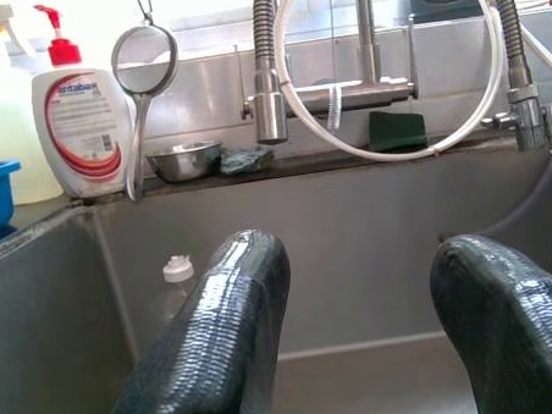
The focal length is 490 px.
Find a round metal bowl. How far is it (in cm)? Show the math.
Position in the image: (177, 164)
Endpoints: (152, 169), (219, 155)
Size in the image = √((219 - 152)² + (169 - 155)²) = 68 px
Physical size ≈ 7.1 cm
Depth = focal length · physical size / size in the image = 490 · 7.1 / 68 = 51.2 cm
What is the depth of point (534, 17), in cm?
53.2
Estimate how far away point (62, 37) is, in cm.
49.5
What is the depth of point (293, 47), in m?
0.546
